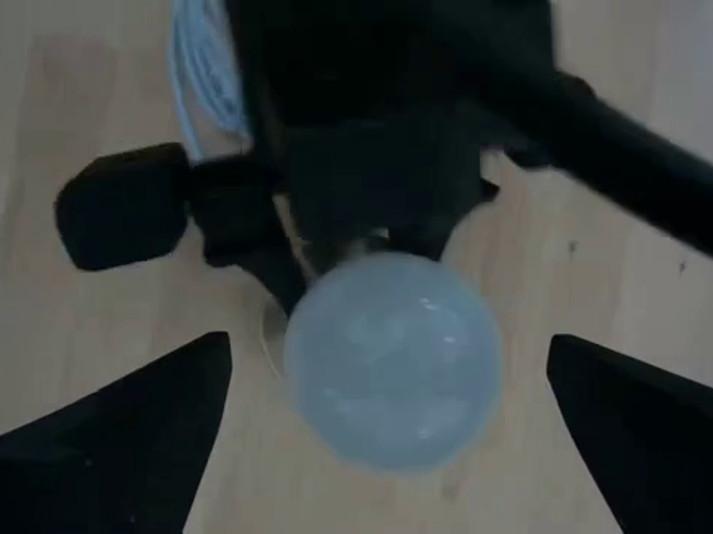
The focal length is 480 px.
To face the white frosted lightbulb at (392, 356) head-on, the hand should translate 0.002 m right and 0.007 m down.
